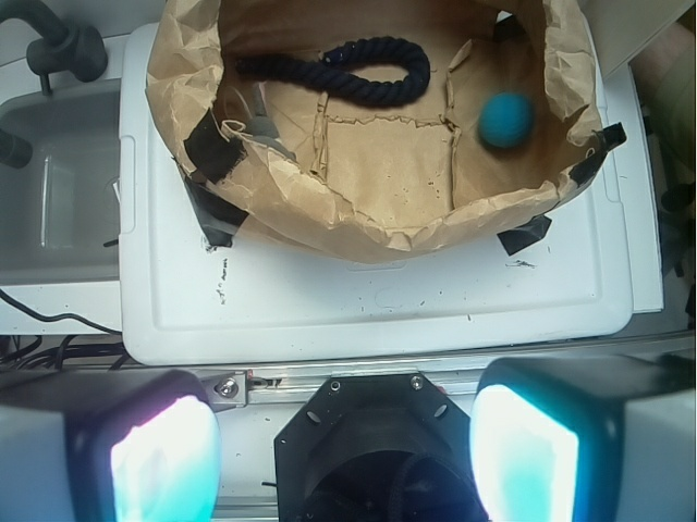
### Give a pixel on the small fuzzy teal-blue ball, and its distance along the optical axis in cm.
(505, 117), 24.9 cm

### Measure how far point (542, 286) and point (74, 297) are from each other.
About 38.7 cm

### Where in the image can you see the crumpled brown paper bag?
(326, 212)

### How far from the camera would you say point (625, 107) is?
About 29.1 cm

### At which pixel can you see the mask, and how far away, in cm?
The camera can't see the mask from here.

